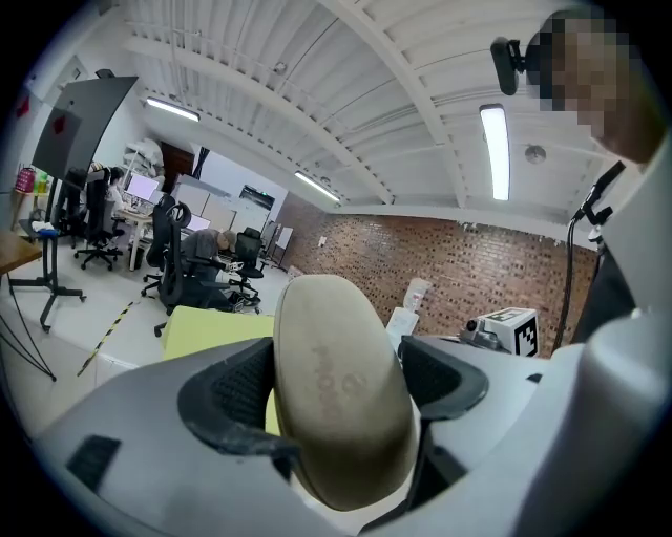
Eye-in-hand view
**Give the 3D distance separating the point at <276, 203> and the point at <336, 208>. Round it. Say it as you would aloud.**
three hundred seventy-eight centimetres

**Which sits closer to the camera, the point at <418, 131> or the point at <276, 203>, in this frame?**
the point at <418, 131>

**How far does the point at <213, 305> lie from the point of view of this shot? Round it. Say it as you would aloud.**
one hundred twelve centimetres

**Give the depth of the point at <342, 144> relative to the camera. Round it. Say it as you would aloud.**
two hundred sixteen centimetres

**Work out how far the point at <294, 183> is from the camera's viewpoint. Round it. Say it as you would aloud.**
three hundred seventy-eight centimetres

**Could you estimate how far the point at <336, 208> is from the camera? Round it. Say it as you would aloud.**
four hundred fifty-eight centimetres

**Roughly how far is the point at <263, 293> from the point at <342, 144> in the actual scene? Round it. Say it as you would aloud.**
two hundred ninety-nine centimetres

